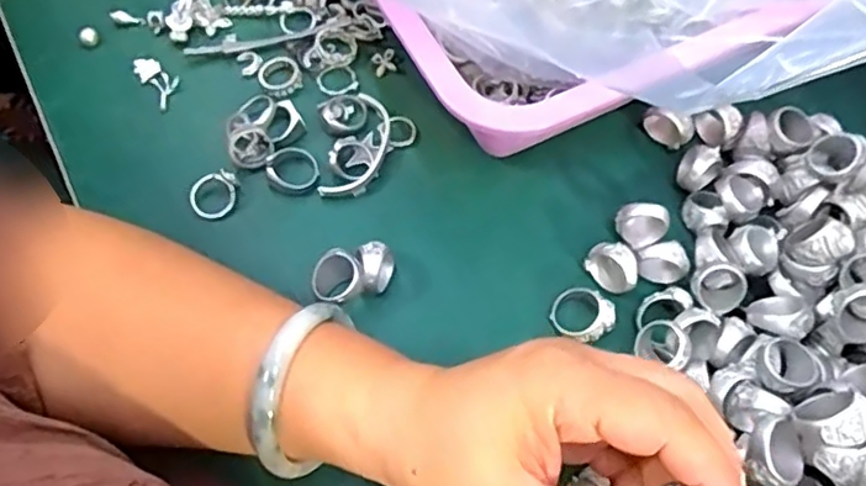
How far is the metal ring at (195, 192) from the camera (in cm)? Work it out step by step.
Opposite edges: (220, 169), (220, 219)
Physical size ≈ 2.6 cm
Apparent size = 219 - 169 = 50 px
Focal length ≈ 700 px
Distance from the camera = focal length · physical size / apparent size = 700 · 2.6 / 50 = 36.4 cm
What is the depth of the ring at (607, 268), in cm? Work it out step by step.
Opposite edges: (583, 267), (637, 267)
Physical size ≈ 2.7 cm
Apparent size = 637 - 583 = 54 px
Distance from the camera = focal length · physical size / apparent size = 700 · 2.7 / 54 = 35.0 cm
